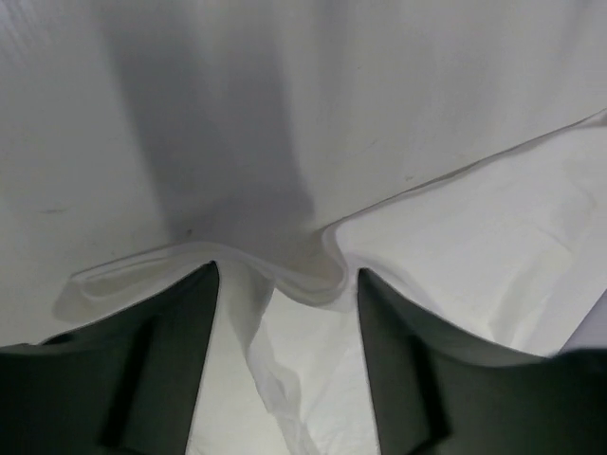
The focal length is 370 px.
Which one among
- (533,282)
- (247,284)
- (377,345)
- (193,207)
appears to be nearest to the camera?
(377,345)

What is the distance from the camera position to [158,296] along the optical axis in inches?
4.19

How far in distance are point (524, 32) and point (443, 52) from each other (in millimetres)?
42

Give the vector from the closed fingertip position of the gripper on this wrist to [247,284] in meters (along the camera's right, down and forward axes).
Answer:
(-0.024, 0.012, 0.052)

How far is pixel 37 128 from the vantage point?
0.121 m

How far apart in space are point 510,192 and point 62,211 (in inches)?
9.54

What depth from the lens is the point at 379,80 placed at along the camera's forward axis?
152 mm

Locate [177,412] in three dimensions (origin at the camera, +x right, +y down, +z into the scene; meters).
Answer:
(-0.034, 0.050, 0.101)

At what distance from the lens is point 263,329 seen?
232 mm

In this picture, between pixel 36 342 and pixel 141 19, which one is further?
pixel 36 342

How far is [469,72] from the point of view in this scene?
165 millimetres

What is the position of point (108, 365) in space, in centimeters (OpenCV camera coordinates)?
(-3.4, 2.4, 6.5)

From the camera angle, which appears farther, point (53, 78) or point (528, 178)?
point (528, 178)

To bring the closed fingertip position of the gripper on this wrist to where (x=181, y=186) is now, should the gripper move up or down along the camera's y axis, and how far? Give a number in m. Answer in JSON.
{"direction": "up", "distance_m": 0.036}

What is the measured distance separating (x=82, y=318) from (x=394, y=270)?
0.579ft

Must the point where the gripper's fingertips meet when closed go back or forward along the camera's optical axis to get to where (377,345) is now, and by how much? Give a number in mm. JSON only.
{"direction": "back", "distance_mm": 45}

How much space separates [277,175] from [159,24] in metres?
0.072

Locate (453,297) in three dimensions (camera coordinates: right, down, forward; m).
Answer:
(0.120, 0.053, 0.292)

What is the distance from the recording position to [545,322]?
15.99 inches

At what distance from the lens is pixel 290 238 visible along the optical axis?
0.628 feet

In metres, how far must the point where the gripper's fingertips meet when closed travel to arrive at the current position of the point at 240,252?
0.044

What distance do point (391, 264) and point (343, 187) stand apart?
0.075m

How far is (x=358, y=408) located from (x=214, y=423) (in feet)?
0.499

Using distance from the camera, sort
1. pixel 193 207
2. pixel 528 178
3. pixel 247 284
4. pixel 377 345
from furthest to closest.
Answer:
1. pixel 528 178
2. pixel 247 284
3. pixel 193 207
4. pixel 377 345

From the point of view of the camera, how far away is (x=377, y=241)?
0.215 metres

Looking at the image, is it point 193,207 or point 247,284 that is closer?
point 193,207

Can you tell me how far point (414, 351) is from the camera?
7.2cm
